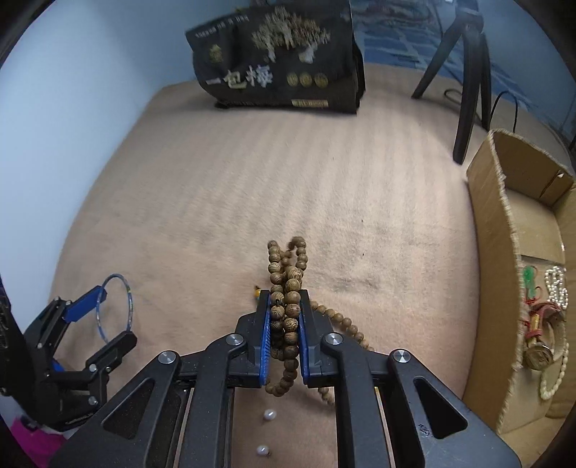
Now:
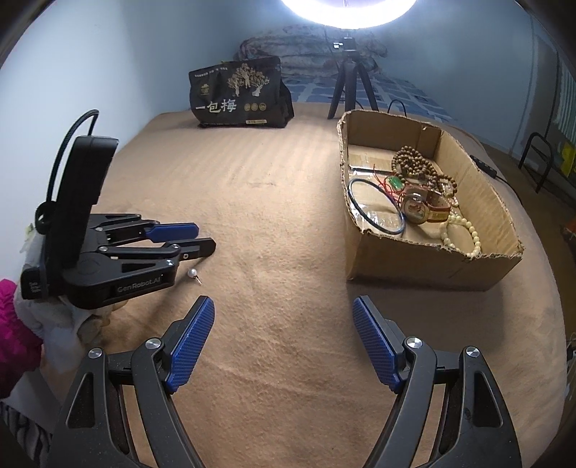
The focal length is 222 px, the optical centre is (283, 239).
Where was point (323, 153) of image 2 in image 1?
[440, 195]
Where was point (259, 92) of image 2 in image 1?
[312, 56]
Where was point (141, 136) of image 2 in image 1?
[141, 125]
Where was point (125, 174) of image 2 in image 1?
[121, 203]
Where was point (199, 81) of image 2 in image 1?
[205, 42]
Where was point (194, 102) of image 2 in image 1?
[202, 73]
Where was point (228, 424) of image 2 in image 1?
out of view
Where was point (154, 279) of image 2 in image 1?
moved
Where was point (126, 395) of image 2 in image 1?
out of view
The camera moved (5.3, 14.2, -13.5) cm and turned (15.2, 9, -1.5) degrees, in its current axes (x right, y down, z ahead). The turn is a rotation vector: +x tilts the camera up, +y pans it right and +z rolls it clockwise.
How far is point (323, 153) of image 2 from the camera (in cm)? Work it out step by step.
Match in image 1: (440, 195)
Lens distortion: too large to triangulate
Depth ~ 32.2 cm
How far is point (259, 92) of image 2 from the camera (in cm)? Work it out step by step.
Match in image 1: (312, 56)
Lens distortion: too large to triangulate
Depth ~ 36.9 cm
